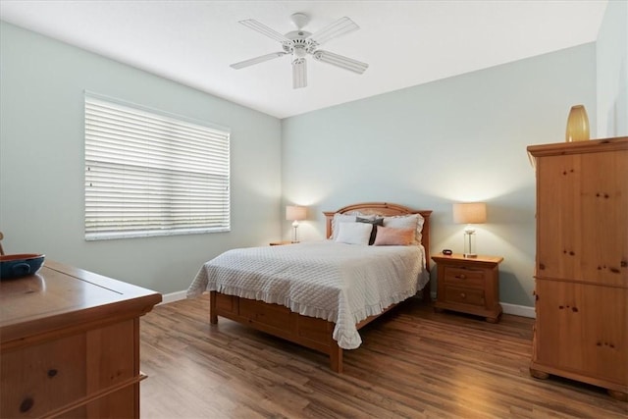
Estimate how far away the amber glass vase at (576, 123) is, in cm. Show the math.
Endpoints: (576, 104), (578, 141)
Real size ≈ 25.4 cm
Apparent size = √((578 - 576)² + (141 - 104)²) = 37 px
Focal length ≈ 310 px
Depth = focal length · real size / apparent size = 310 · 25.4 / 37 = 212.8 cm
